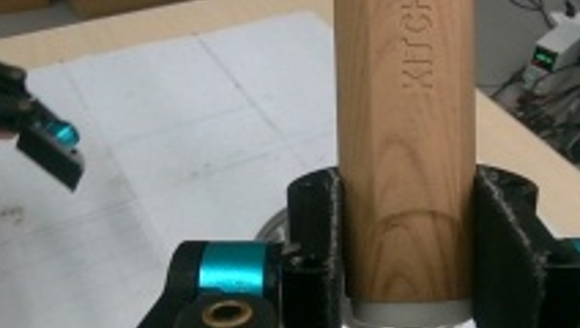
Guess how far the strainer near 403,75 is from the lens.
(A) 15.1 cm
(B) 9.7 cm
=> (B) 9.7 cm
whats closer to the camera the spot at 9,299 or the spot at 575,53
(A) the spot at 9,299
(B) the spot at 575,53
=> (A) the spot at 9,299
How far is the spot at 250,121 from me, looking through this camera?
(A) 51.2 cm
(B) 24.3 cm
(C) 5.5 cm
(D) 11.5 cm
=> (A) 51.2 cm
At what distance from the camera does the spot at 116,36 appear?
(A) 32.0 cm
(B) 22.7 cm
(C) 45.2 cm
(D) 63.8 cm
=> (D) 63.8 cm
